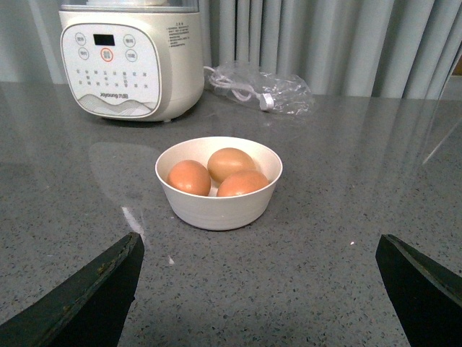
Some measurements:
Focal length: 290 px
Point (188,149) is 1.7 inches above the table.
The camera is 6.9 inches above the table.
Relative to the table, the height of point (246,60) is 2.7 inches.
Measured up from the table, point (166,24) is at 6.0 inches.
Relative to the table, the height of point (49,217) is 0.0 inches.
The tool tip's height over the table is 4.2 inches.
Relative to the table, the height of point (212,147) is 1.6 inches.
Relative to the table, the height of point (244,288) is 0.0 inches.
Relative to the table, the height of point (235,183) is 1.7 inches.
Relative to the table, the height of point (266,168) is 1.3 inches.
